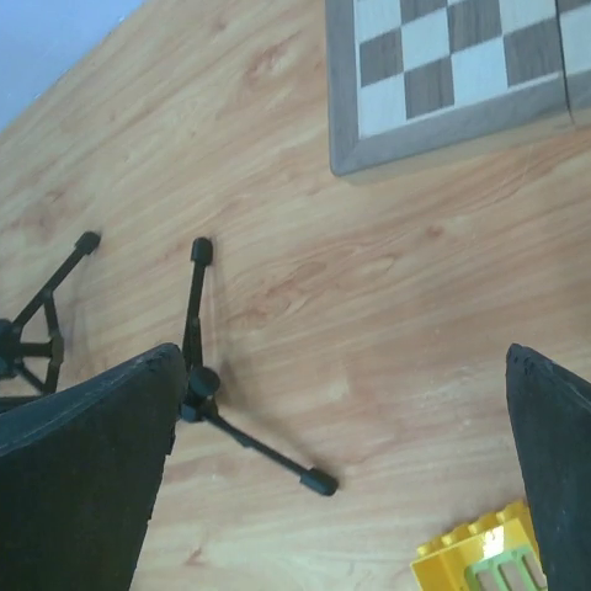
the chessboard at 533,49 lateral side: right
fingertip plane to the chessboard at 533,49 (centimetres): 19.1
